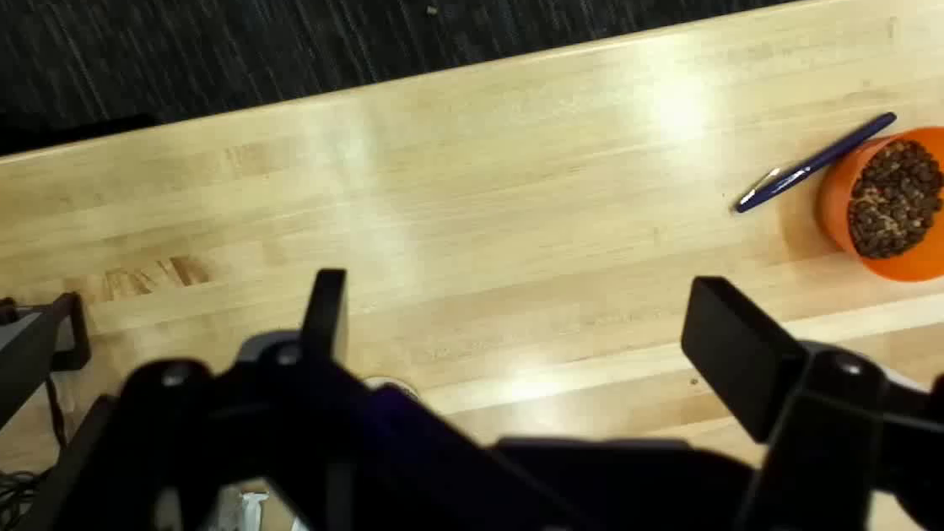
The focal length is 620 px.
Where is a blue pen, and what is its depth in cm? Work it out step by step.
Pixel: (765, 190)
Edge pixels: (735, 205), (894, 113)
Size in the image = √((894 − 735)² + (205 − 113)²) = 184 px
Real size ≈ 14.0 cm
Depth = focal length × real size / size in the image = 620 × 14.0 / 184 = 47.2 cm
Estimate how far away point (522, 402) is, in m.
0.544
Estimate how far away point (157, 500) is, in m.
0.079
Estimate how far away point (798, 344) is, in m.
0.125
